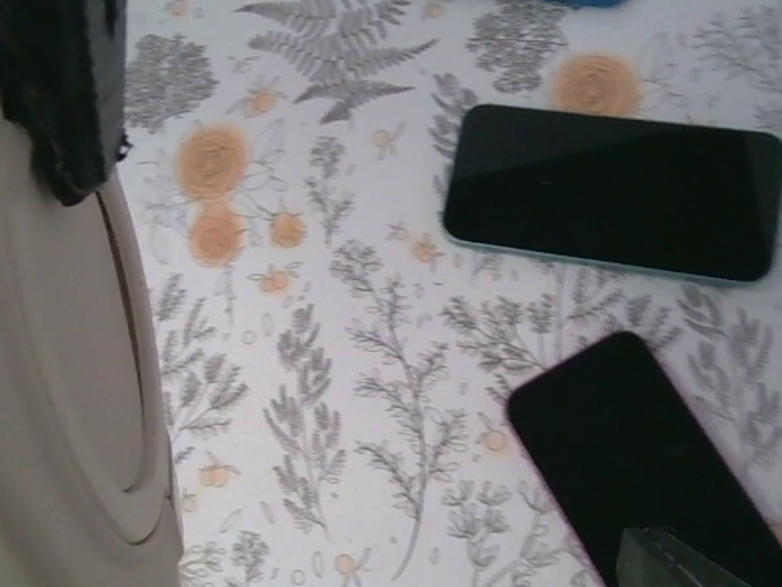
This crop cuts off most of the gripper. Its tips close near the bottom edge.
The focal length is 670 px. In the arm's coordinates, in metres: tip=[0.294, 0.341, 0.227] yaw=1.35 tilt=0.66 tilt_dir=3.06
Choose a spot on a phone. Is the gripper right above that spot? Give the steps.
Phone: at (622, 192)
Spot straight below the gripper: (459, 511)
Error right in the picture ≈ 0.078 m
Error up in the picture ≈ 0.141 m
Picture right, in the arm's axes = (cos(yaw), sin(yaw)) = (cos(1.35), sin(1.35)) = (0.219, 0.976)
Picture up, in the arm's axes = (-sin(yaw), cos(yaw)) = (-0.976, 0.219)
Move = error right × picture right + error up × picture up = 0.078 × (0.219, 0.976) + 0.141 × (-0.976, 0.219) = (-0.121, 0.107) m
New position = tip + move = (0.294, 0.341) + (-0.121, 0.107) = (0.173, 0.448) m
Length of the move = √((-0.121)² + 0.107²) = 0.162 m
Lined up (within 0.02 m)? 0.162 ≥ 0.02, so no
